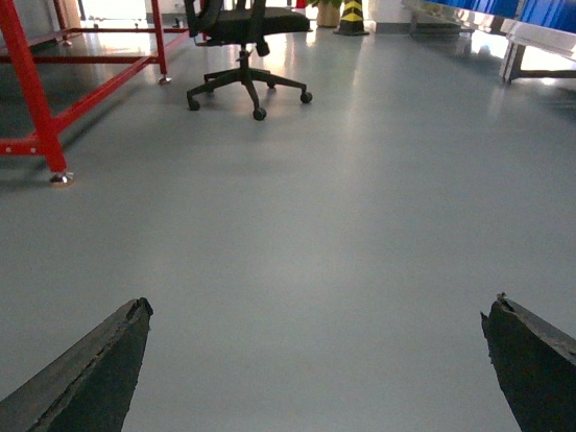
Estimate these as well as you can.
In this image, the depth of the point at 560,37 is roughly 1999 millimetres.
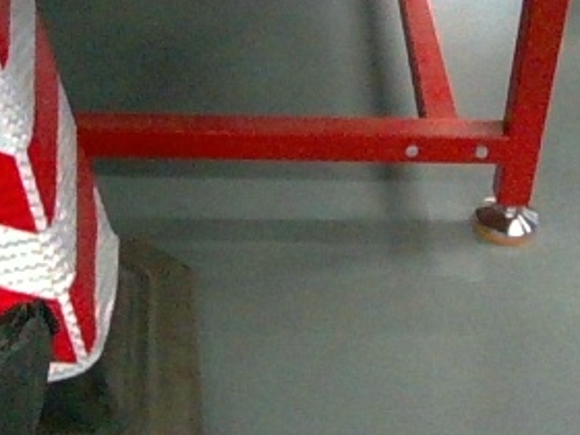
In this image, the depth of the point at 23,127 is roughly 629 millimetres.
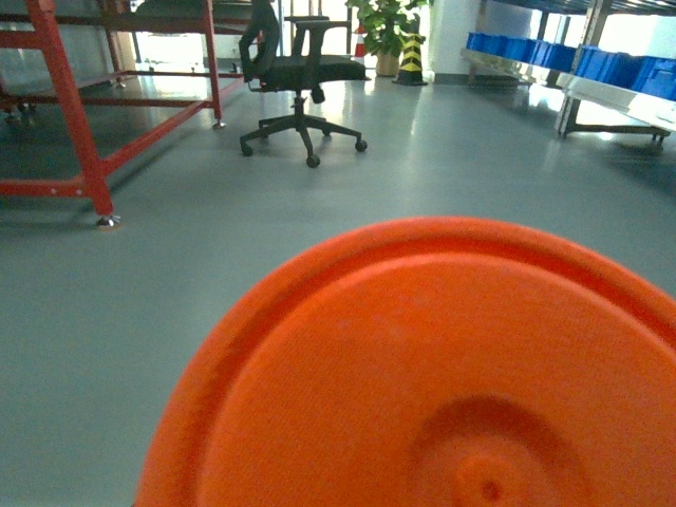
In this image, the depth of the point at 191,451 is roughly 94 millimetres.
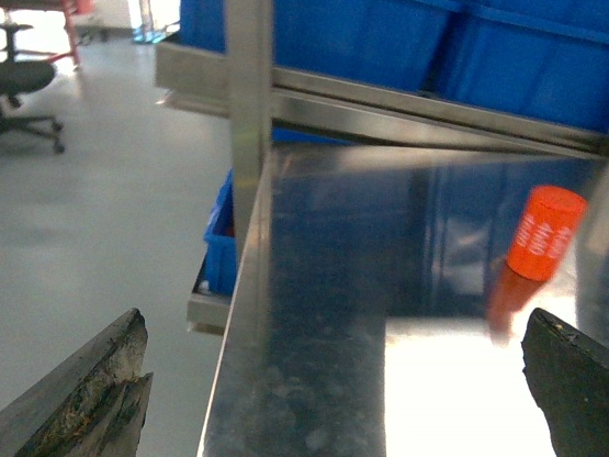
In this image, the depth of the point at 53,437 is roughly 66 millimetres.
